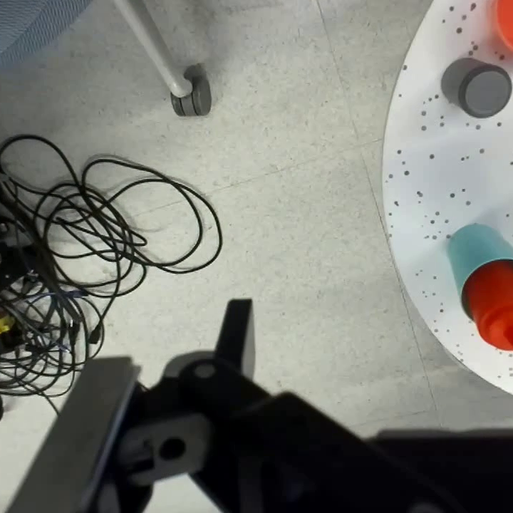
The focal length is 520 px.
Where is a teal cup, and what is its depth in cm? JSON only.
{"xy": [478, 246], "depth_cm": 33.0}
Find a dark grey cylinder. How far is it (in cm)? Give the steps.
Pixel: (475, 80)
Opposite edges: (468, 113), (483, 63)
Span in pixels = √((483 − 468)² + (113 − 63)²) = 52 px
Real span ≈ 2.6 cm
Distance from the camera = focal length × real span ÷ span in pixels = 520 × 2.6 ÷ 52 = 26.0 cm
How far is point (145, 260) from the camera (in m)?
1.004
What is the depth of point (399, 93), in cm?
33.0
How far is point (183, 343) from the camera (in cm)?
108.3
